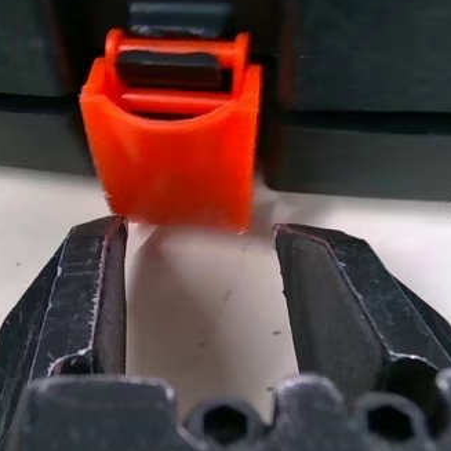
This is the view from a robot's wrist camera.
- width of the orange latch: 27 millimeters
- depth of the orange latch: 83 millimeters
